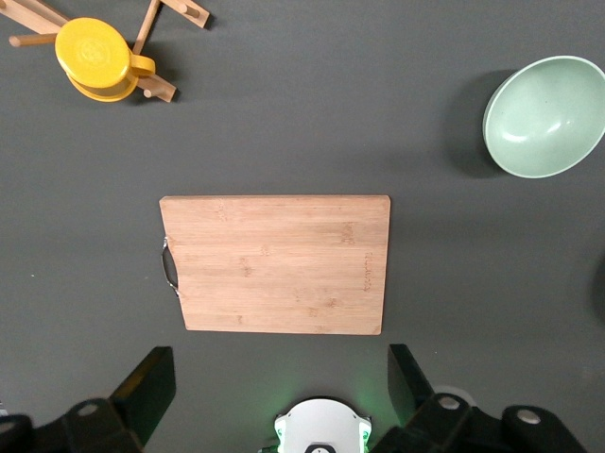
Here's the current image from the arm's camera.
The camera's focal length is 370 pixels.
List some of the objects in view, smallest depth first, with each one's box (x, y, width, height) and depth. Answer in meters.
yellow mug: [55, 17, 100, 85], 0.369 m
light green bowl: [483, 56, 122, 122], 0.448 m
wooden cutting board: [160, 195, 230, 140], 0.556 m

